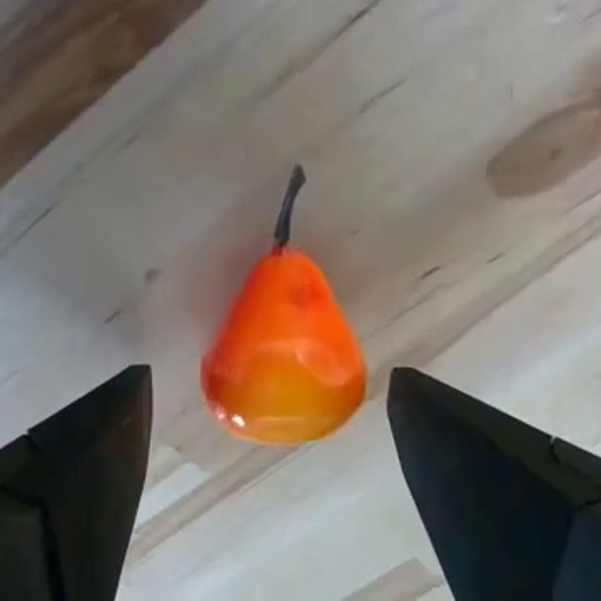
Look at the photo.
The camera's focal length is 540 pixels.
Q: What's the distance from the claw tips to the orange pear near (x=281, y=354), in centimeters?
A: 1.7 centimeters
